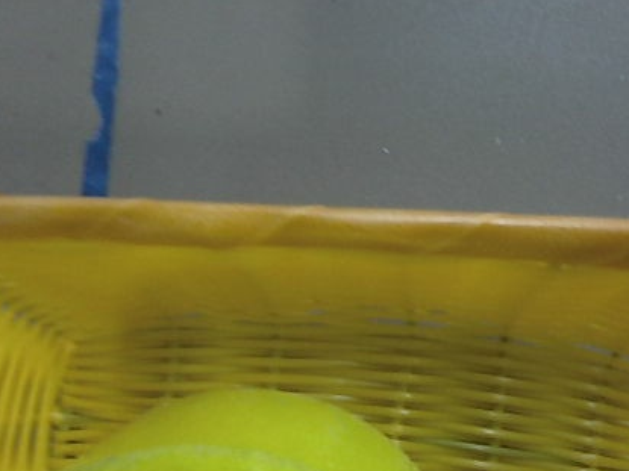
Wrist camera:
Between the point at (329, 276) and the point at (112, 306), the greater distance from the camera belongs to the point at (112, 306).
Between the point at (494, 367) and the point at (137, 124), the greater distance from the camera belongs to the point at (137, 124).
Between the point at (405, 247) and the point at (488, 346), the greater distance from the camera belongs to the point at (488, 346).
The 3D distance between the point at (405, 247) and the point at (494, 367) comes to 2.8 inches.
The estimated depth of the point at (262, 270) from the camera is 7.8 inches.
